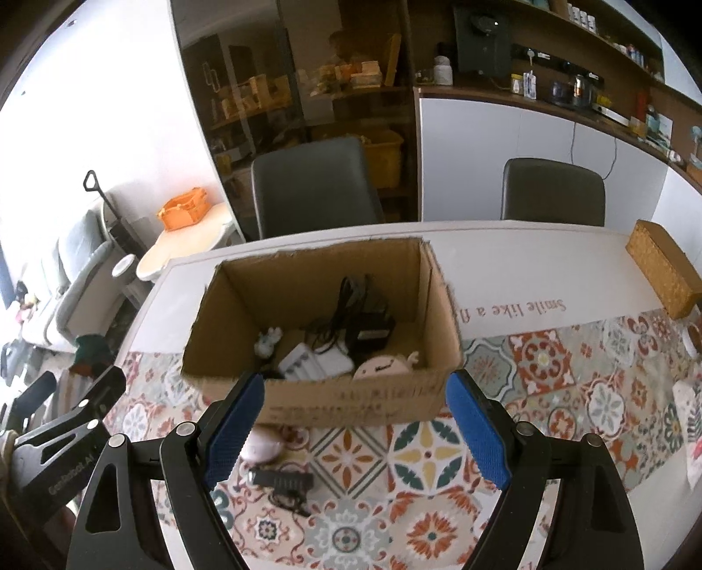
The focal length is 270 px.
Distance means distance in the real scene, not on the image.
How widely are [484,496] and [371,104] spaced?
1.167 m

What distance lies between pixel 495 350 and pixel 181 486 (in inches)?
14.78

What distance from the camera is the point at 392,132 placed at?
3.070ft

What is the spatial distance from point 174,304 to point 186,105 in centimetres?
127.2

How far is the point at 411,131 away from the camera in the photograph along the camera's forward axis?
883 millimetres

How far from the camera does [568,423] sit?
0.241 meters

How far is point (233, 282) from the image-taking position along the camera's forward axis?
0.304m

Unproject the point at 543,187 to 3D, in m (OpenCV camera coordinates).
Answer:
(0.453, -0.277, 0.492)

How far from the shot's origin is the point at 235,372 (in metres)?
0.294

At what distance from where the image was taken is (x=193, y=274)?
1.802ft

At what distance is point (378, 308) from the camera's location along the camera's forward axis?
1.056ft

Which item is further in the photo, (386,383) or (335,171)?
(335,171)

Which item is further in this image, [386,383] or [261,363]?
[261,363]

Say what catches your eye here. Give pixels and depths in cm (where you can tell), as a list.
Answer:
- small white figurine (267,342): 35.8 cm
- woven box (662,267)
- white charger-like block (307,364): 31.9 cm

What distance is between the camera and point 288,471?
265 mm

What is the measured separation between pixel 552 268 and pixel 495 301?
0.173m

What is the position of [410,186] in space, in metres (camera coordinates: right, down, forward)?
(0.241, -0.504, 1.086)

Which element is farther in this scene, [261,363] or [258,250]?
[258,250]
